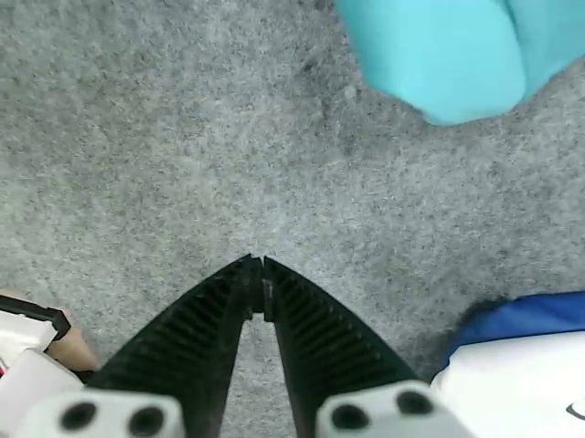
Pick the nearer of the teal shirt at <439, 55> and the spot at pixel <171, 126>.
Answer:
The teal shirt at <439, 55>.
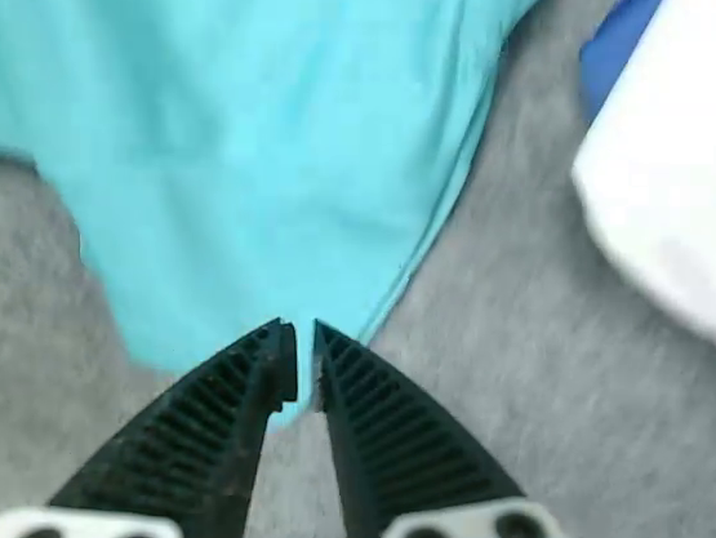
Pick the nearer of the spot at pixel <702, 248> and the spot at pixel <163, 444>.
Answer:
The spot at pixel <163, 444>.
